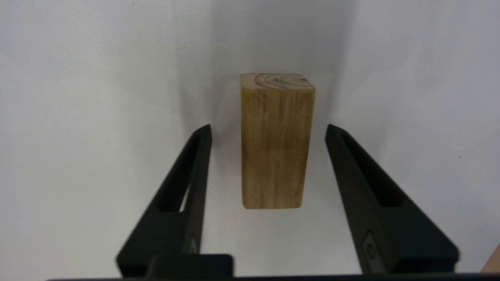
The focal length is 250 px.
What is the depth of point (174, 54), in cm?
11.0
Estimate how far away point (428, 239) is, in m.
0.07
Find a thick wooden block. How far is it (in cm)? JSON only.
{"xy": [277, 141], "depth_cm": 10.9}
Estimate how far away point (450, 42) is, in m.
0.12
